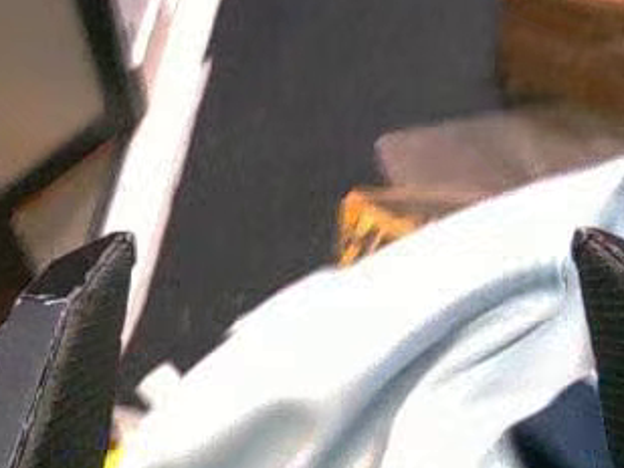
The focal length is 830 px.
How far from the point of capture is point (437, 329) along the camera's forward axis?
24.7cm

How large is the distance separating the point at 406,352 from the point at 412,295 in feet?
0.055

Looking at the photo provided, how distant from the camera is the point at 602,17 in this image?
1065mm

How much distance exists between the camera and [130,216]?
3.596 ft

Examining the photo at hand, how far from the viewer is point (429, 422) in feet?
0.809

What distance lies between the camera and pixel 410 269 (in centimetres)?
25.8

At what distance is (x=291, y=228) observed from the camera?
107.5 cm

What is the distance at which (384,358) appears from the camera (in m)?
0.248

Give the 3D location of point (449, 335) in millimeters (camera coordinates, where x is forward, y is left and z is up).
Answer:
(248, -40, -30)

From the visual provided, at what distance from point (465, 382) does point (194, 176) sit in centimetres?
92.3

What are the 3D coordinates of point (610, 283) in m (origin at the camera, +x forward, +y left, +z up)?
(0.105, -0.037, -0.006)

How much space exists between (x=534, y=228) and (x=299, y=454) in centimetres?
9.6

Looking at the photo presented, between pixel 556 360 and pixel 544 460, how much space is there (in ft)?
0.094

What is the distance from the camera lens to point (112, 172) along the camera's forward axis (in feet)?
3.767

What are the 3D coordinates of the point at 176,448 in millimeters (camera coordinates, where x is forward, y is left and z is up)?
(268, 43, -69)

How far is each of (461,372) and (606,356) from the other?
14.4 centimetres

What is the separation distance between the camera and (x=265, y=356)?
0.267 m

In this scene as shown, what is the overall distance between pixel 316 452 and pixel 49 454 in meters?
0.179
